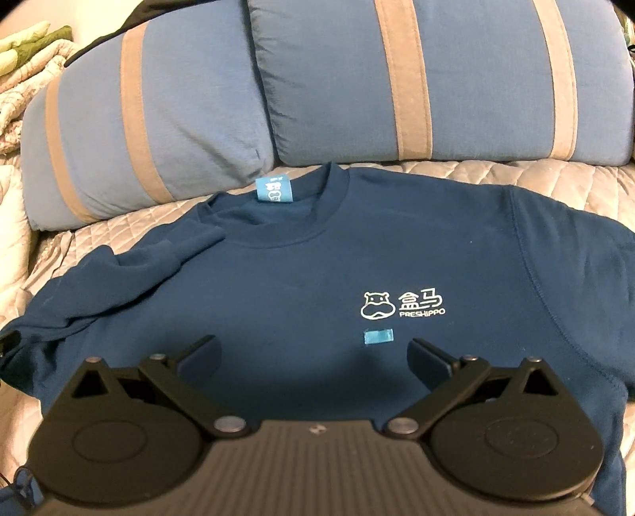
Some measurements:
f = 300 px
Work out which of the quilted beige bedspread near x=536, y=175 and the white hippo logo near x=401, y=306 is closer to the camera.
white hippo logo
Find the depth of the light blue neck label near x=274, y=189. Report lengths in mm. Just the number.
310
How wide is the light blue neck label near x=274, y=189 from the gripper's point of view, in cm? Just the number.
3.8
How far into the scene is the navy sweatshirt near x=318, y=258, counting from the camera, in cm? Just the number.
25.1
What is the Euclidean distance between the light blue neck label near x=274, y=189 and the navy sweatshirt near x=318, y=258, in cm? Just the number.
10.7
